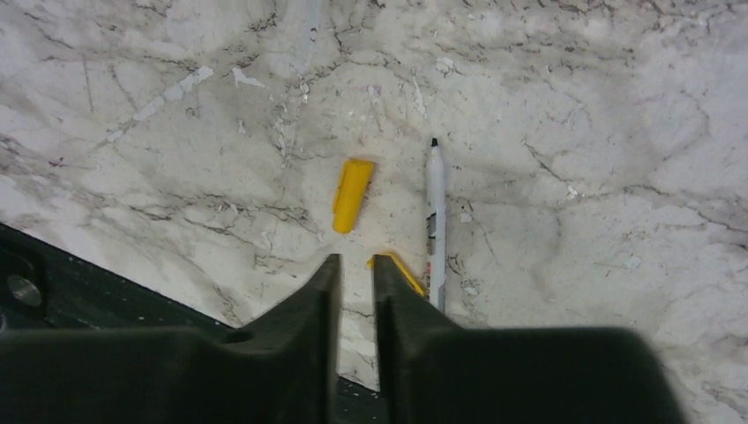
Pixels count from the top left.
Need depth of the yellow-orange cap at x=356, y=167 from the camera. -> Around 7.4 inches.
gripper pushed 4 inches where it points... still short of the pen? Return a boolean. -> False
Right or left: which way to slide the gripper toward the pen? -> Right.
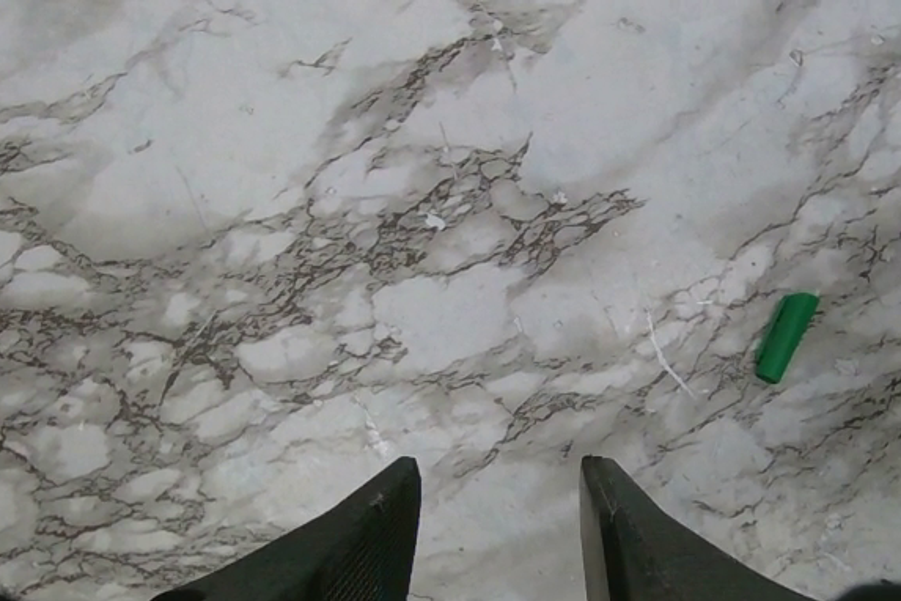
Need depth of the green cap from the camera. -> Around 11.5 inches.
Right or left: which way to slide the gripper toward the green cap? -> Right.
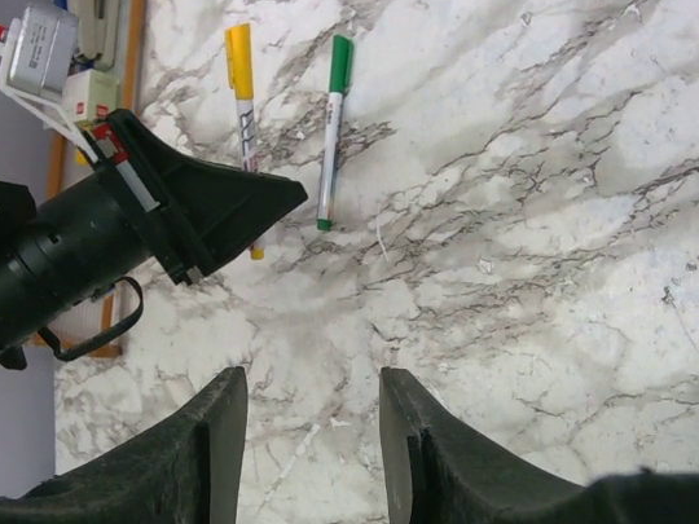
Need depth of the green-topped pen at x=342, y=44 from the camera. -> Around 15.9 inches.
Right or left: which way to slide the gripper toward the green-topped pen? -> Right.
